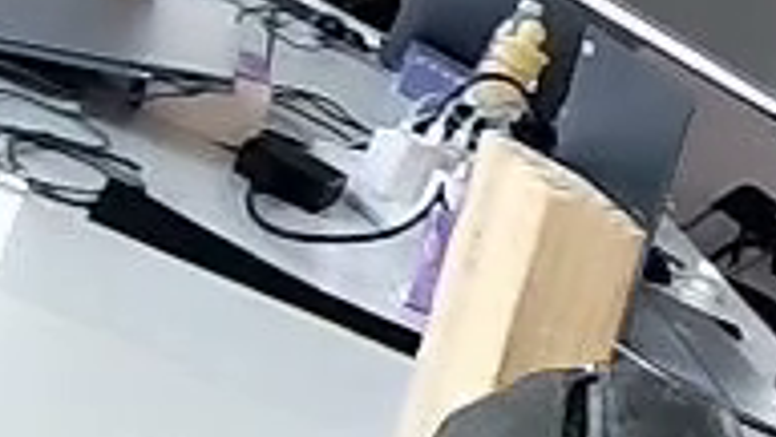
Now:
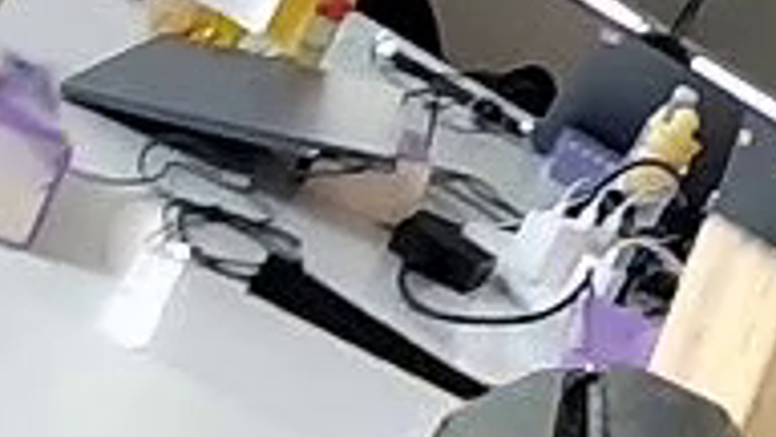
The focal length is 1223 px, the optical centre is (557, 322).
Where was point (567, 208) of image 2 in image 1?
[415, 124]
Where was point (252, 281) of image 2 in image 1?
[92, 207]
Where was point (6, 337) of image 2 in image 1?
out of view
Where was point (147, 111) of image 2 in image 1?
out of view
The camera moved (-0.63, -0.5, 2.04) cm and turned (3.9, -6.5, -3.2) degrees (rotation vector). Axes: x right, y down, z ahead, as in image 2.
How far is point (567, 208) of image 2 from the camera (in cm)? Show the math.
Match in image 1: (415, 124)
Lens distortion: small
Without the rotation = (415, 124) rotated by (-3.9, 6.5, 3.2) degrees = (564, 206)
Parallax in x = 564 - 567 = -3 px, too small to triangulate
Depth by eye ~ 115.9 cm
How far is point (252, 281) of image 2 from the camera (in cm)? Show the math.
Match in image 1: (92, 207)
Lens distortion: small
Without the rotation = (92, 207) rotated by (-3.9, 6.5, 3.2) degrees = (251, 272)
Parallax in y = 272 - 281 = -9 px, too small to triangulate
Depth by eye ~ 73.4 cm
